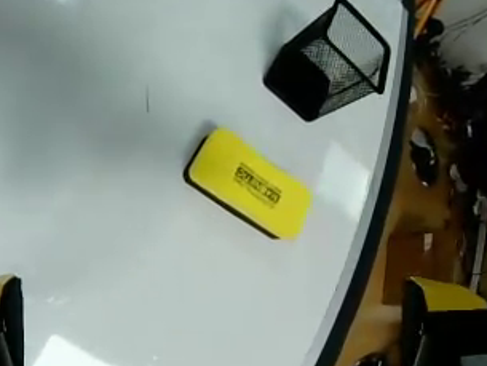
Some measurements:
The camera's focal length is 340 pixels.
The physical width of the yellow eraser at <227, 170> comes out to 5.3 centimeters.
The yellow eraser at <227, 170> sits 26.7 centimeters from the camera.
